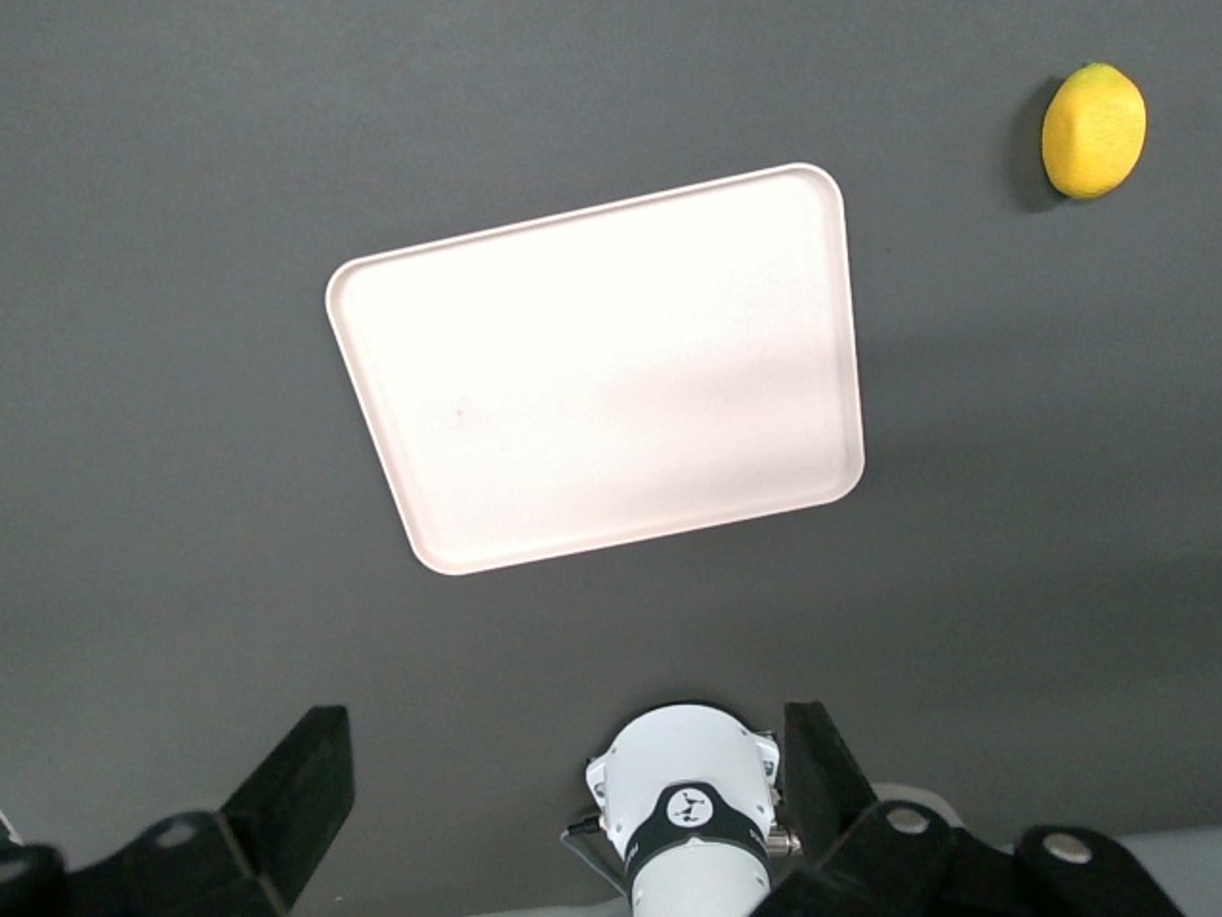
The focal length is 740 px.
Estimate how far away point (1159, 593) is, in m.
0.629
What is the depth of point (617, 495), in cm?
60.4
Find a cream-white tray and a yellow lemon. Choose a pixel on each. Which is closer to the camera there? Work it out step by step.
Cream-white tray: pixel (600, 373), depth ≈ 56.6 cm
Yellow lemon: pixel (1093, 130), depth ≈ 46.8 cm
Comparison: 46.8 < 56.6
Closer: yellow lemon
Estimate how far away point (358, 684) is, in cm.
66.0
